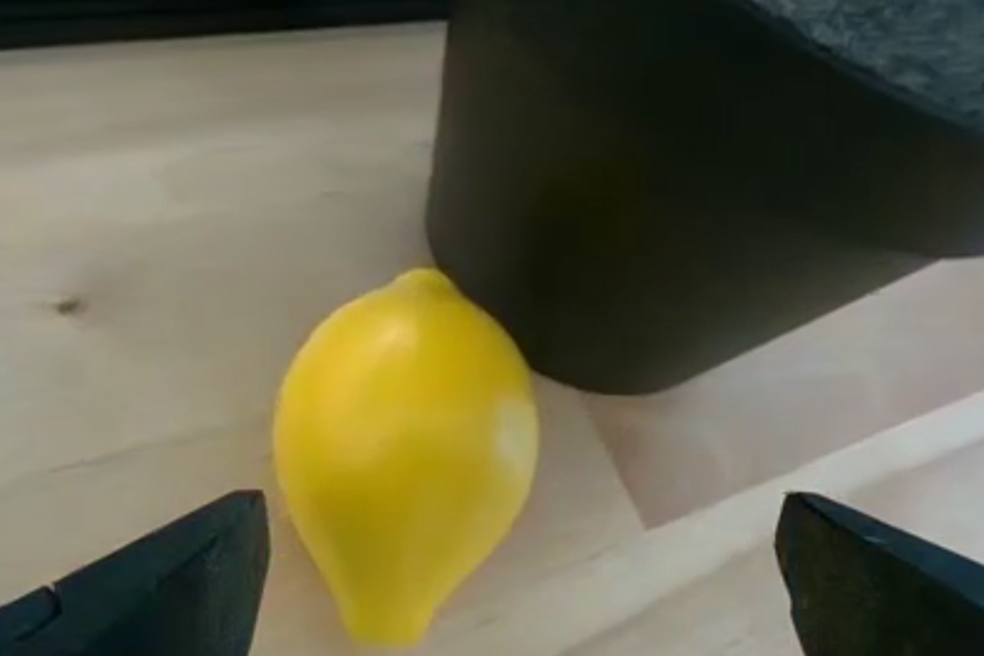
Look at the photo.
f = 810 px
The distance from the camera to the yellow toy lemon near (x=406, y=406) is 12.8 cm.
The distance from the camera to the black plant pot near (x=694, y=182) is 11.0 cm.
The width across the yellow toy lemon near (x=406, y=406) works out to 4.6 cm.
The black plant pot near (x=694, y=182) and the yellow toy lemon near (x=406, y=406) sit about 5.4 cm from each other.
